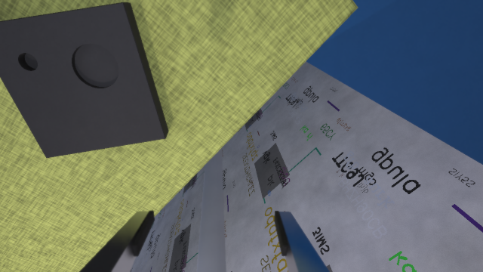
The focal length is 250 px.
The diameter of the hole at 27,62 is 1.1cm.
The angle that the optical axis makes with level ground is 63°.
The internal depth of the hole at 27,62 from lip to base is 0.6cm.
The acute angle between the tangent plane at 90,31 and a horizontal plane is 0°.
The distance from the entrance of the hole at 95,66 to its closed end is 0.4cm.
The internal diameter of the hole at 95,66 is 2.9cm.
